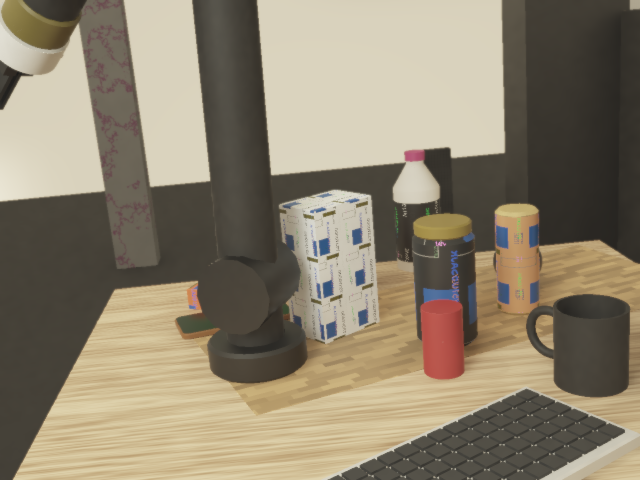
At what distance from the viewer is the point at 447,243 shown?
900mm

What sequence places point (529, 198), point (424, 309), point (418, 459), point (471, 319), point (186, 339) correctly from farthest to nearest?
point (529, 198) → point (186, 339) → point (471, 319) → point (424, 309) → point (418, 459)

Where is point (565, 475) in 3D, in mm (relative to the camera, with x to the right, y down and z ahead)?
(197, 189, 650)

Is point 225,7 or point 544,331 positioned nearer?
point 225,7

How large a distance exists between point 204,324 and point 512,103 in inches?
93.79

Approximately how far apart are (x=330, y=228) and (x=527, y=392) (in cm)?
30.3

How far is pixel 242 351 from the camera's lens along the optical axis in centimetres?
89.3

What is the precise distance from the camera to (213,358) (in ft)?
2.978

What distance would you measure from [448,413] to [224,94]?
0.391 m

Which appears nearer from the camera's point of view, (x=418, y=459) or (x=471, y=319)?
(x=418, y=459)

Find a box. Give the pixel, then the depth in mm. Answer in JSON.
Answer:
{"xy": [332, 263], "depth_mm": 968}

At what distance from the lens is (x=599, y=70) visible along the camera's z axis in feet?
9.784

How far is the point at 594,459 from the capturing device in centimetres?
66.9

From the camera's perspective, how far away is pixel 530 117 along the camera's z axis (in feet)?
9.872

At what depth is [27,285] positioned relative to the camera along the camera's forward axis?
3555mm

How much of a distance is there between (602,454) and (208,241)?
11.302 feet

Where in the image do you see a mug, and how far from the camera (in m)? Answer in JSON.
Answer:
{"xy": [587, 343], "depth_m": 0.786}

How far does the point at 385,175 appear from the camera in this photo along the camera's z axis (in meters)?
5.263

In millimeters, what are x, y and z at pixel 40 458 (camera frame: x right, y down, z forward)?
(-267, 209, 774)
